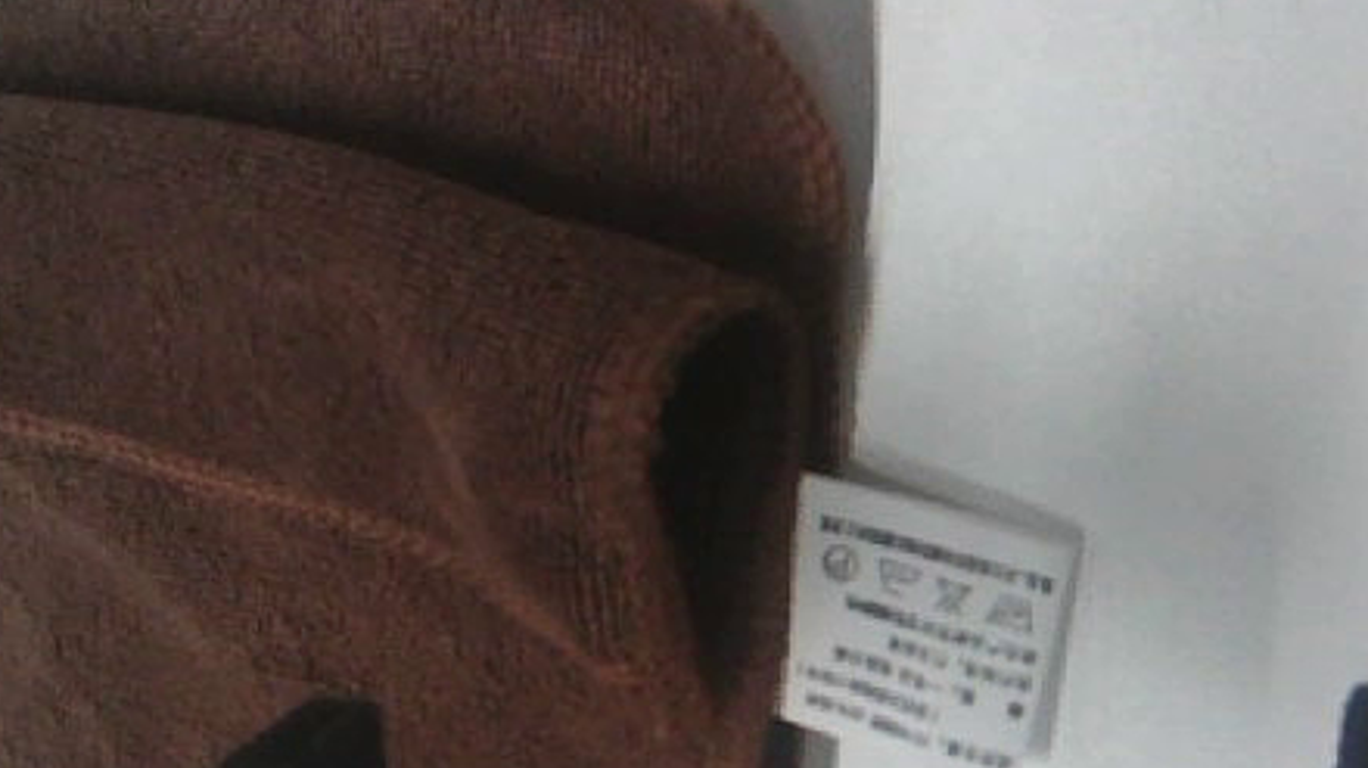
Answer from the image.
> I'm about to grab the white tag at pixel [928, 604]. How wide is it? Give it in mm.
It's about 25 millimeters across.
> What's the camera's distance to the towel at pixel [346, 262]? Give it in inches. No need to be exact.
Close to 6 inches.
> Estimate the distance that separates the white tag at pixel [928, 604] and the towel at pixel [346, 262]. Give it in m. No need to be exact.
I'd say 0.06 meters.
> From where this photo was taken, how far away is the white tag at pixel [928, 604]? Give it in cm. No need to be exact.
Roughly 14 centimeters from the viewpoint.
